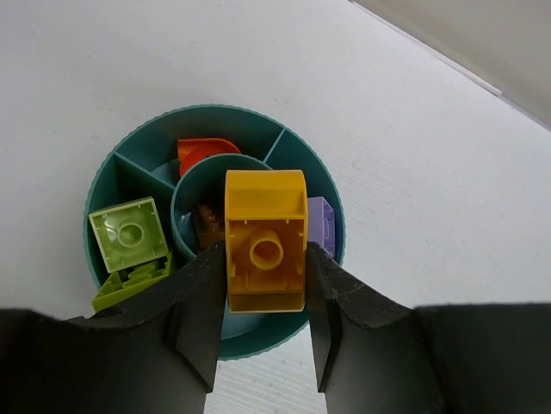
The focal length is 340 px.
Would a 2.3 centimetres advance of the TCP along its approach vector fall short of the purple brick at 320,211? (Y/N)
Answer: Y.
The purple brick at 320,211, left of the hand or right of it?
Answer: Right.
